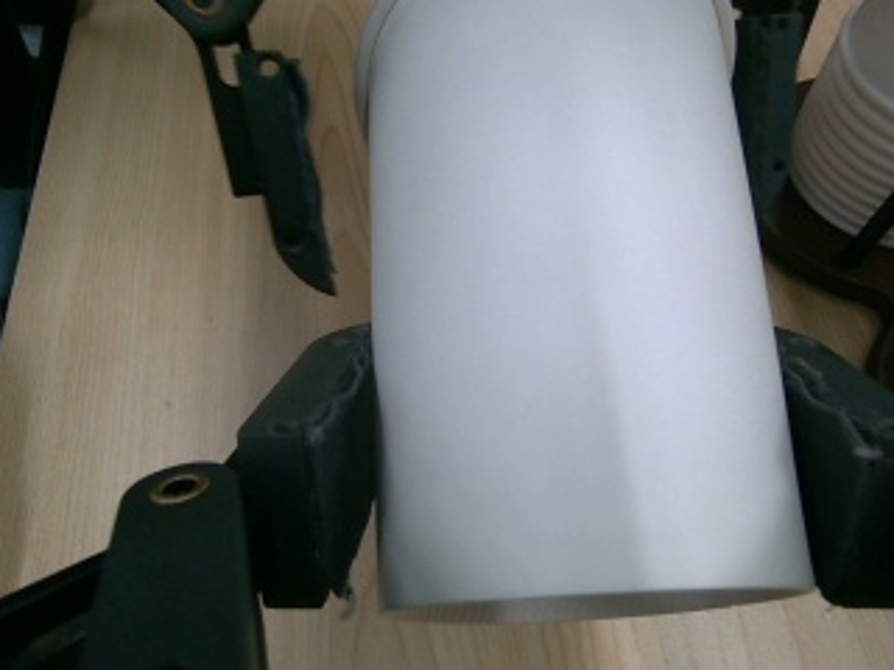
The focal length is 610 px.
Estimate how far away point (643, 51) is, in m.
0.079
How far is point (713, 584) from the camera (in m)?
0.064
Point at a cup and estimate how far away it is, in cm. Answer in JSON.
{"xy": [576, 308], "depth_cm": 6.9}
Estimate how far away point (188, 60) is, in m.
0.289
